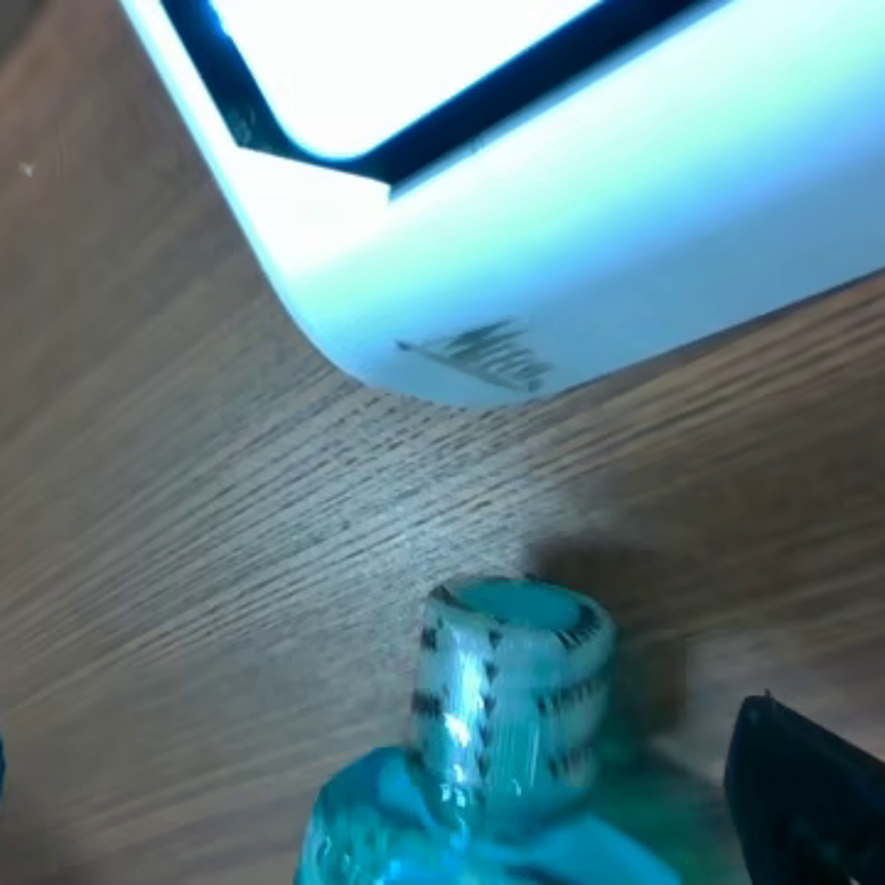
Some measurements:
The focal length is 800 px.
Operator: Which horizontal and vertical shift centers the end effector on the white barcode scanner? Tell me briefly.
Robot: It needs 20 mm to the right and 61 mm up.
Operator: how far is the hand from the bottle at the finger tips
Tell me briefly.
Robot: Approximately 44 mm.
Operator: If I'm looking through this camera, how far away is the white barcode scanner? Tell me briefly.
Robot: Maybe 86 mm.
